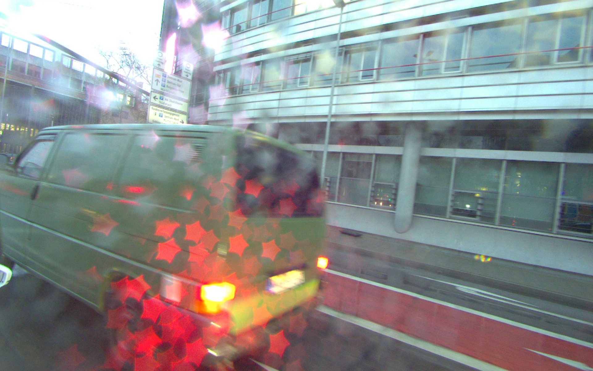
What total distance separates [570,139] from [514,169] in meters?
1.65

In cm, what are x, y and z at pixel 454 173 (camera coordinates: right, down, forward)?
(565, -71, 1099)

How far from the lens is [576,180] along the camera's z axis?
957 centimetres

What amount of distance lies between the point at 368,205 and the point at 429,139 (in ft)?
11.1

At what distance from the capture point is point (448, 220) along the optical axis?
11.0 m

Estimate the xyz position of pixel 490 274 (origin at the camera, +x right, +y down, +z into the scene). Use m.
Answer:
(5.04, 2.02, 7.99)

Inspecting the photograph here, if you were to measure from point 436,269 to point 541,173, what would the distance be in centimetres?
533

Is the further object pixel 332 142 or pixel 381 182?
pixel 332 142

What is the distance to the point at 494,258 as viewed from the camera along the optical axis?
31.3 ft

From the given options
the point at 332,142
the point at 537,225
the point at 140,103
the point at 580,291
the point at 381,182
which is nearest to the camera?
the point at 580,291

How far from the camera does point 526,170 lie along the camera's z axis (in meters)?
10.2

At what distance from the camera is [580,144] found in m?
9.39

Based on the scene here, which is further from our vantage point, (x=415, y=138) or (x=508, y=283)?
(x=415, y=138)

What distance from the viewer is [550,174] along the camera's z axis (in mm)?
9858

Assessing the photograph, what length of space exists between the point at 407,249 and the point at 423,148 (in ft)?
12.4

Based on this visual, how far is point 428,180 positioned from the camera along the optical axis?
11.8 meters

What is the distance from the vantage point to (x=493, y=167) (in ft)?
35.1

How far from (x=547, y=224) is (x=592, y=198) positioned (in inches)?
56.0

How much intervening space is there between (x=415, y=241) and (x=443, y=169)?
115 inches

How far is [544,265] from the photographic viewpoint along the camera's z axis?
893 centimetres

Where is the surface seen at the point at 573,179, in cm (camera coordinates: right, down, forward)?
(871, -45, 964)

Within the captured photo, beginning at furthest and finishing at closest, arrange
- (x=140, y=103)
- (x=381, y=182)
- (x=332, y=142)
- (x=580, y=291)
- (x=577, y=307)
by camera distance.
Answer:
1. (x=140, y=103)
2. (x=332, y=142)
3. (x=381, y=182)
4. (x=580, y=291)
5. (x=577, y=307)

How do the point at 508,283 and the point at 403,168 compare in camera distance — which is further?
the point at 403,168
